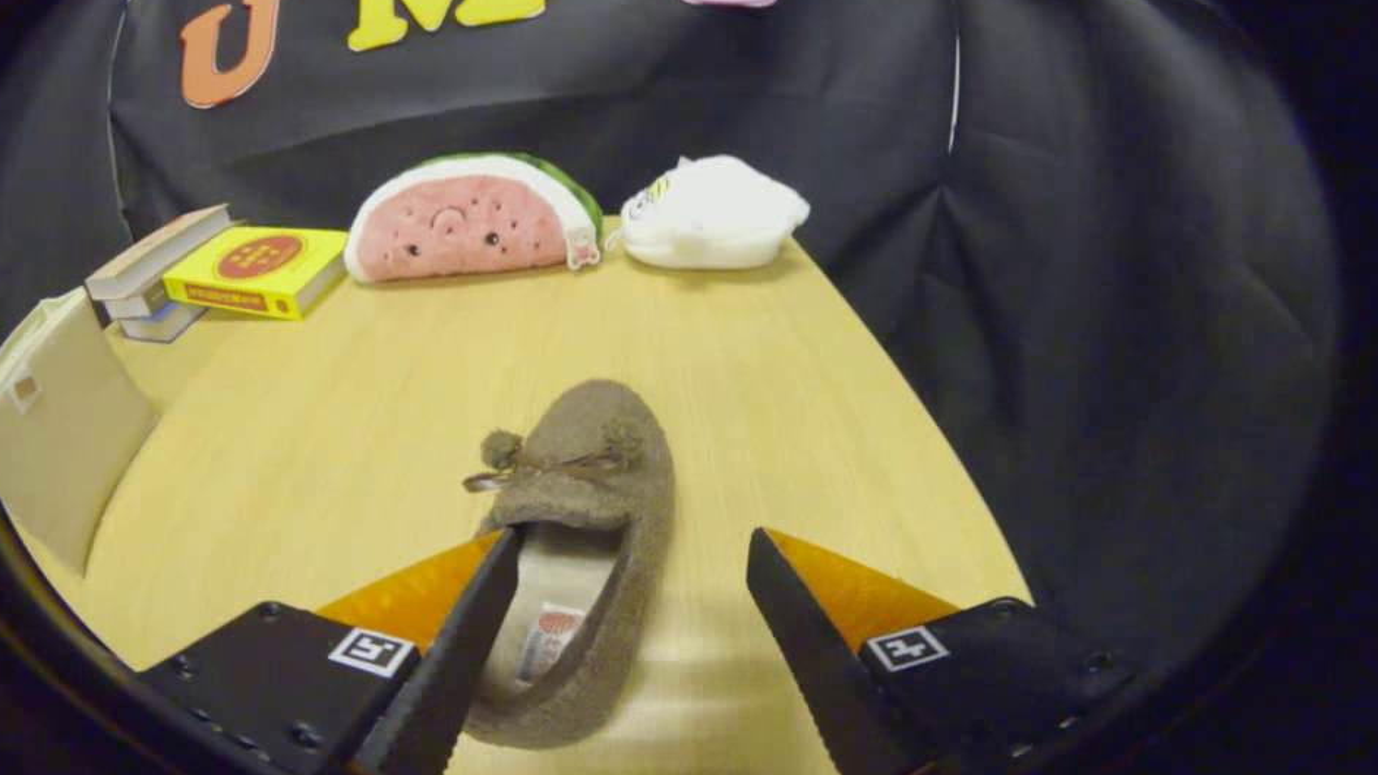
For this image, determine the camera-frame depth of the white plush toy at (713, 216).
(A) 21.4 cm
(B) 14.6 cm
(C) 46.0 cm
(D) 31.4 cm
C
